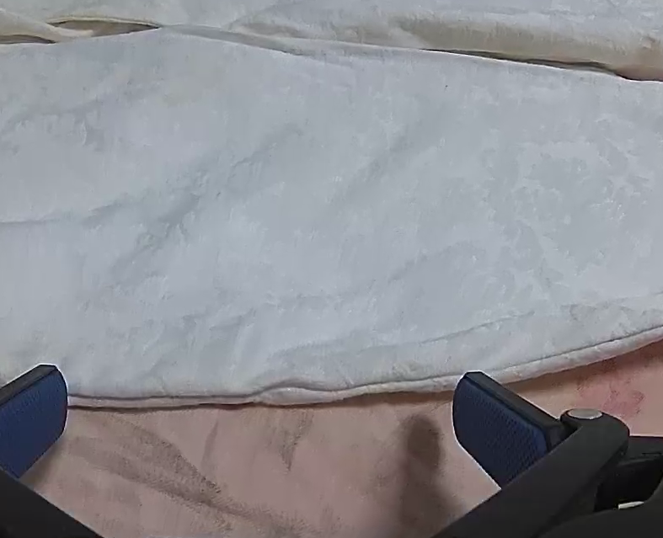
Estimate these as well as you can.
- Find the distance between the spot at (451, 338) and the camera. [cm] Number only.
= 17.8
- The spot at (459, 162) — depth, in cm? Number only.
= 24.5
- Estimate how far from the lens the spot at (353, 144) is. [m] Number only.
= 0.247
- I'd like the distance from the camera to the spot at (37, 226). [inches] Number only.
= 8.0
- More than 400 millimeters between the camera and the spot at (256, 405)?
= no
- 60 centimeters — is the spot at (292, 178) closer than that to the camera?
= yes
